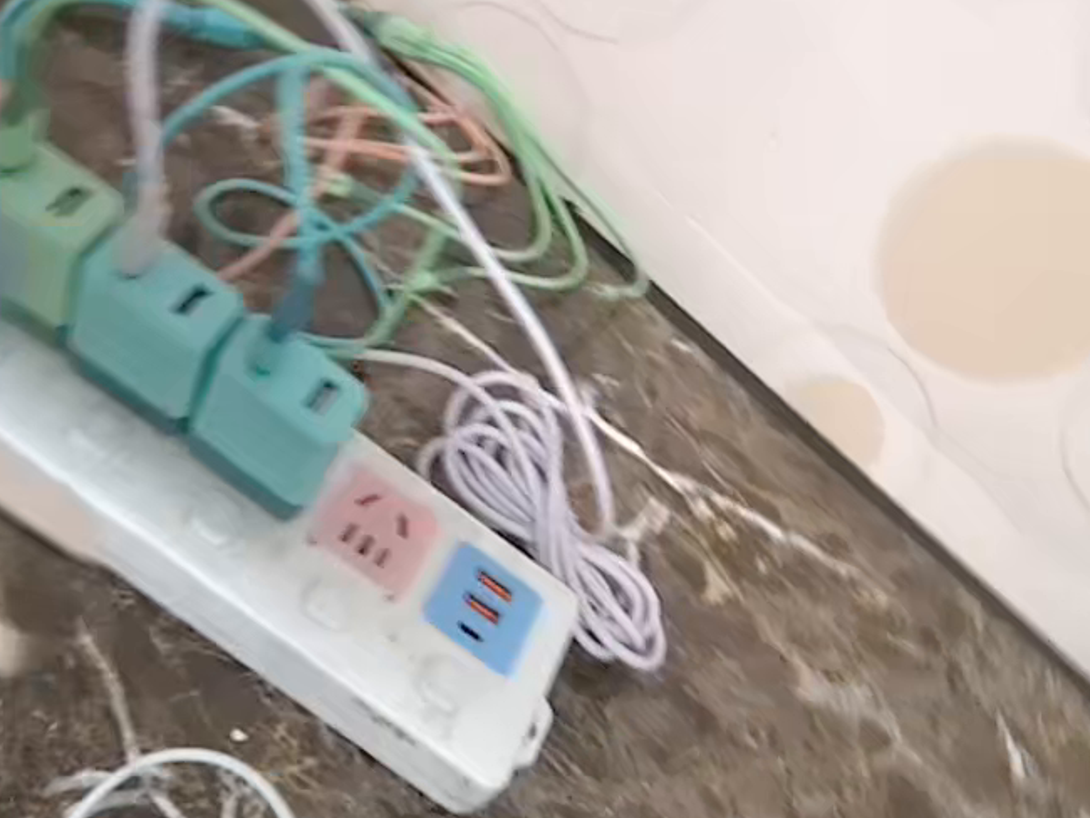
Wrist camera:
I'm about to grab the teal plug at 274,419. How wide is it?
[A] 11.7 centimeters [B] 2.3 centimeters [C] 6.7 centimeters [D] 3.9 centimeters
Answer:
D
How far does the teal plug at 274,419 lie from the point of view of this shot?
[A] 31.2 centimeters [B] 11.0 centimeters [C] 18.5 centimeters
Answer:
A
